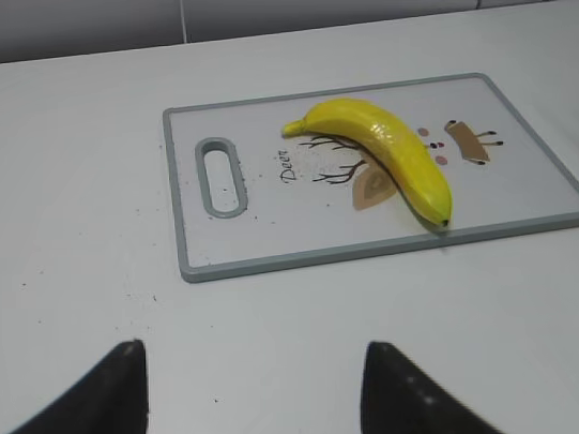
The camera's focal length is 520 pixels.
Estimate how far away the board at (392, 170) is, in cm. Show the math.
Physical size ≈ 36.0 cm
Endpoints: (171, 196), (552, 152)
Apparent size = √((552 - 171)² + (196 - 152)²) = 384 px
Depth = focal length · physical size / apparent size = 520 · 36.0 / 384 = 48.8 cm
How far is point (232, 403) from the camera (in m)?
0.352
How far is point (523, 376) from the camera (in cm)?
36.1
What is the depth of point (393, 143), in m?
0.467
